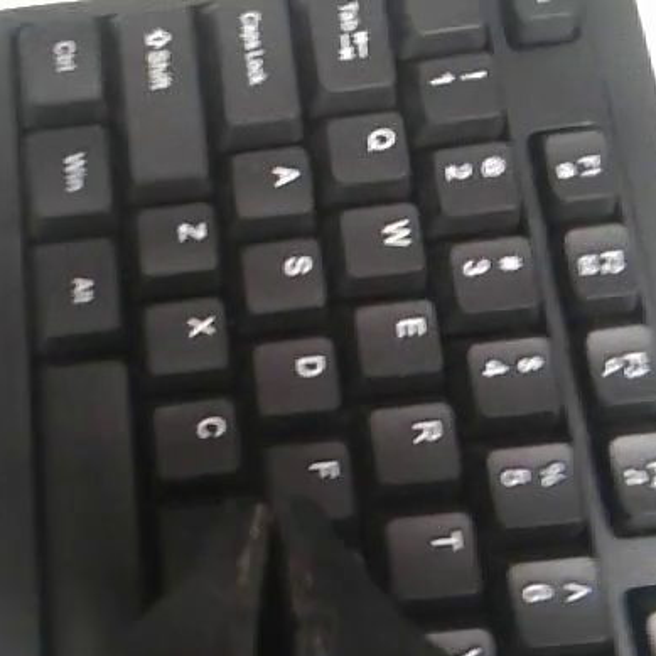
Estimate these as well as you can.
**Question:** Would you say the end effector should go up or down, in its camera view, to point directly at the keyboard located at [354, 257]?
**Answer:** Up.

**Question:** how far ahead of the gripper tips is the keyboard along its axis
Roughly is fine. Say it as you would aloud.
**Answer:** Forty-eight millimetres.

**Question:** Do we move right or left to line up with the keyboard?
**Answer:** Right.

